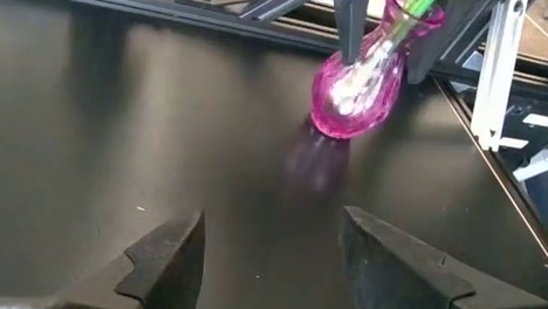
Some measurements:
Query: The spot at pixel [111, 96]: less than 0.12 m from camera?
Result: no
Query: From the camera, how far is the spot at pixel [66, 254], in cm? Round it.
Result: 18 cm
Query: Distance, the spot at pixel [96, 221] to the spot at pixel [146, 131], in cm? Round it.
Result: 7 cm
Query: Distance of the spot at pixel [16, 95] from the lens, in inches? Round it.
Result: 9 in
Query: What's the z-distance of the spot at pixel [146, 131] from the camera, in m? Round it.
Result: 0.24 m
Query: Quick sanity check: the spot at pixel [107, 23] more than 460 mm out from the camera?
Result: no
